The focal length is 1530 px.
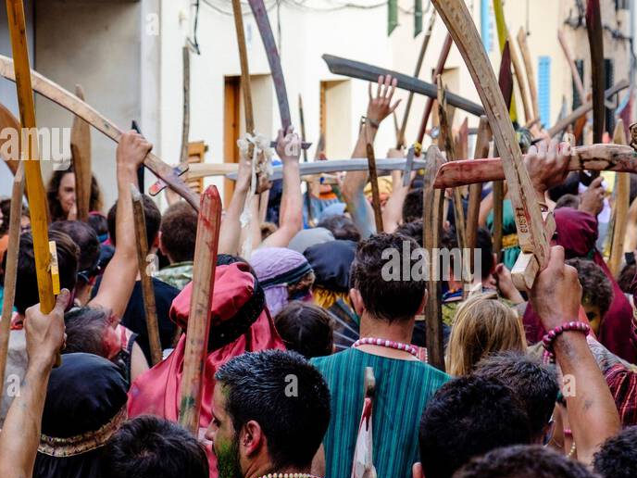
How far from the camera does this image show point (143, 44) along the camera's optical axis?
1211cm

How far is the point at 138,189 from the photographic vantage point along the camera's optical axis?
495 cm

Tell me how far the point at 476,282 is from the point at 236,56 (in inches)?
326

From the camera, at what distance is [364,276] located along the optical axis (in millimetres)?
4311

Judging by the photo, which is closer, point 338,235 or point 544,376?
point 544,376

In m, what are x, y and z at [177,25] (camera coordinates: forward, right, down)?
(12.59, -1.13, -1.72)

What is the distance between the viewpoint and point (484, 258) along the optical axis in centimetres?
645

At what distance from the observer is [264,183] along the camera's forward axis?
642 centimetres

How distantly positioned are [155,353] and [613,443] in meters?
2.32

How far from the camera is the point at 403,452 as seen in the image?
414 cm

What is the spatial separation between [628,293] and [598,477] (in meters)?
4.17

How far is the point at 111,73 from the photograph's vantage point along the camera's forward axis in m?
12.2

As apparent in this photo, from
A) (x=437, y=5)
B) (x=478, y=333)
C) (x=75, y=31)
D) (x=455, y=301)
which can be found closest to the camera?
(x=437, y=5)

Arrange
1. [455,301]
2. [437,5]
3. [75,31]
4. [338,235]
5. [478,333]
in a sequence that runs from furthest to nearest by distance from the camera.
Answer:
[75,31]
[338,235]
[455,301]
[478,333]
[437,5]

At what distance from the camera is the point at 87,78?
40.2 feet

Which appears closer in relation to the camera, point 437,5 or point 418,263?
point 437,5

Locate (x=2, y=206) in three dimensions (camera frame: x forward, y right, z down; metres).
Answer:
(7.82, -1.58, -0.16)

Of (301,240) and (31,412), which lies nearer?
(31,412)

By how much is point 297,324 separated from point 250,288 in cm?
35

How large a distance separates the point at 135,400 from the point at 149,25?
8.03 meters

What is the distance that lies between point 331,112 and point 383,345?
12.4 metres

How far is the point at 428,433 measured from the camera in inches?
128

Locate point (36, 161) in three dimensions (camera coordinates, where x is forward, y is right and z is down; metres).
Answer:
(3.88, -0.70, -0.19)
